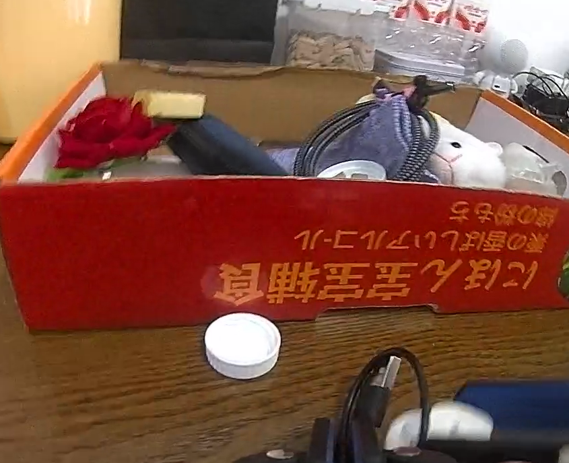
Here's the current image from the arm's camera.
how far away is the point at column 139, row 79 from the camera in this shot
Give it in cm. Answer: 36.7 cm.
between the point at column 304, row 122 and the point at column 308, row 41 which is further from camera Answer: The point at column 308, row 41.
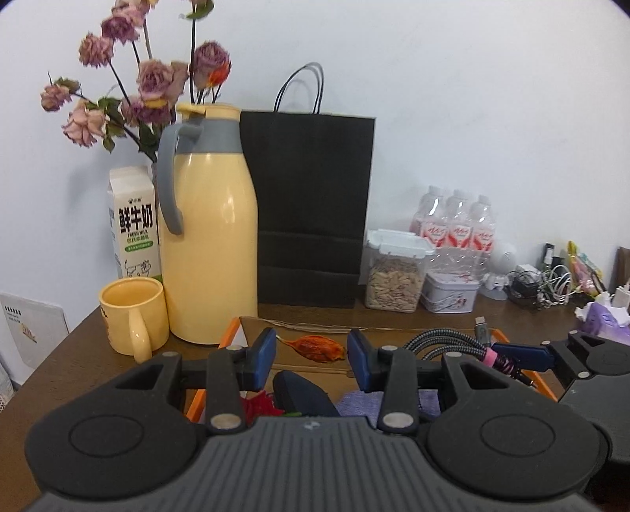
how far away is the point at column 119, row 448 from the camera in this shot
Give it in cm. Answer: 4.2 cm.
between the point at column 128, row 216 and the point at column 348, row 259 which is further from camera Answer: The point at column 348, row 259.
